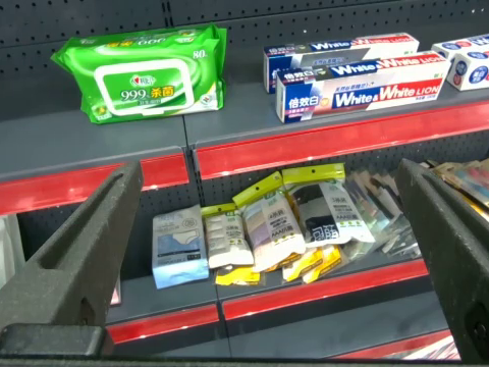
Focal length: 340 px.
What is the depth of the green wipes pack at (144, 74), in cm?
42.8
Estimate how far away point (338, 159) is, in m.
0.85
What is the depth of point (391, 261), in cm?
71.8
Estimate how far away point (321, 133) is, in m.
0.43
